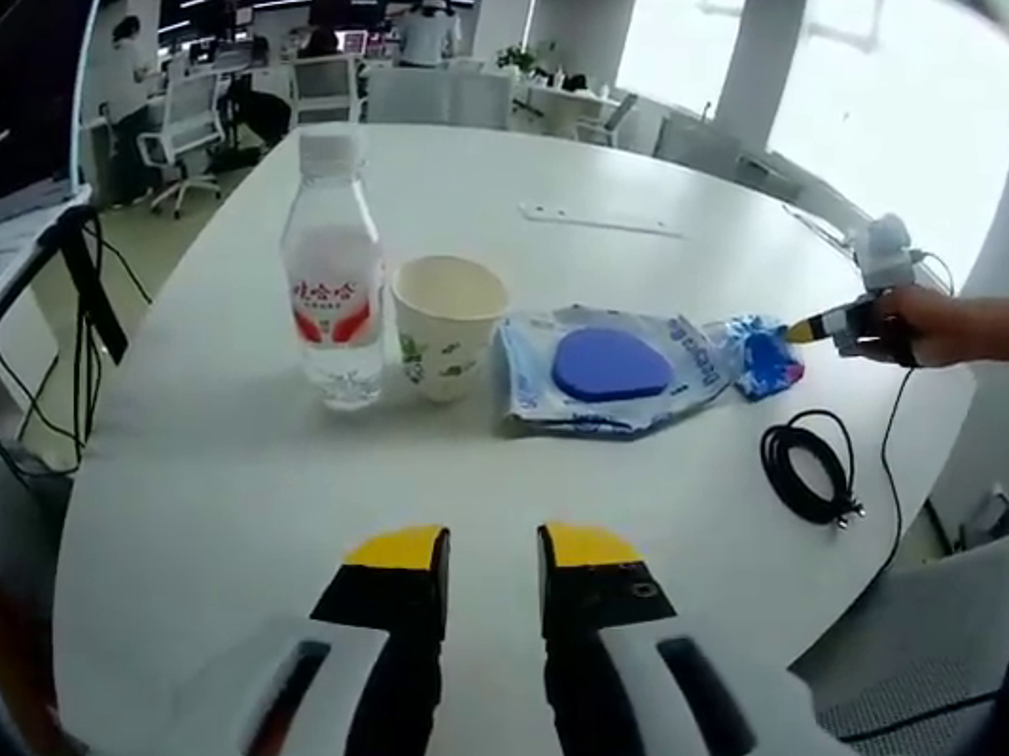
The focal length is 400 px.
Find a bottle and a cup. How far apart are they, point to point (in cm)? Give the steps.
Bottle: at (328, 241), depth ≈ 17.4 cm
Cup: at (451, 300), depth ≈ 27.3 cm
Difference across the image ≈ 5.2 cm
Depth difference = 27.3 - 17.4 = 9.9 cm
Straight-line distance = sqrt(difference across the image^2 + depth difference^2) = sqrt(5.2^2 + 9.9^2) = 11.2 cm
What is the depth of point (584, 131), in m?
2.713
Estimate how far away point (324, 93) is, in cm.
202.1
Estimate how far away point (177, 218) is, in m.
1.902
